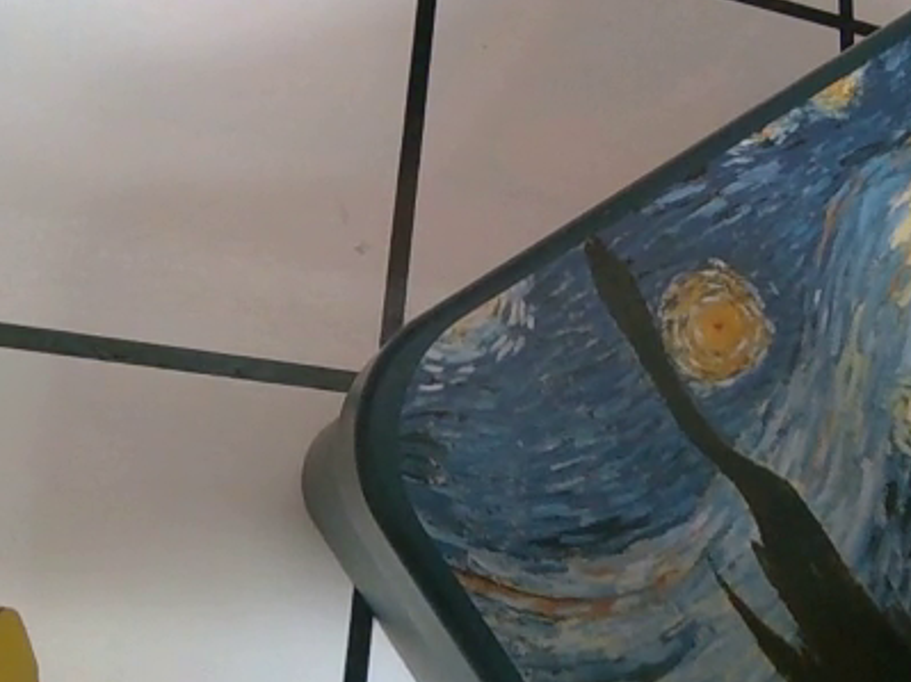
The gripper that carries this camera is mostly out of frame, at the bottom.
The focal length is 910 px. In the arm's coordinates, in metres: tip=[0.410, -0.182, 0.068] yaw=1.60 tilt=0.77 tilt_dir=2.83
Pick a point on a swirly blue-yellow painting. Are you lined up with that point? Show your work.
Swirly blue-yellow painting: at (868, 382)
Spot straight below the gripper: (479, 652)
Offset right in the picture: about 0.041 m
Offset up in the picture: about 0.028 m
Picture right, in the arm's axes = (cos(yaw), sin(yaw)) = (cos(1.60), sin(1.60)) = (-0.029, 1.000)
Picture up, in the arm's axes = (-sin(yaw), cos(yaw)) = (-1.000, -0.029)
Move = offset right * picture right + offset up * picture up = 0.041 * (-0.029, 1.000) + 0.028 * (-1.000, -0.029) = (-0.029, 0.040) m
Target = tip + move = (0.410, -0.182) + (-0.029, 0.040) = (0.381, -0.142) m
Distance to move = sqrt((-0.029)^2 + 0.040^2) = 0.049 m
Lined up (within 0.02 m)? 0.049 >= 0.02, so no
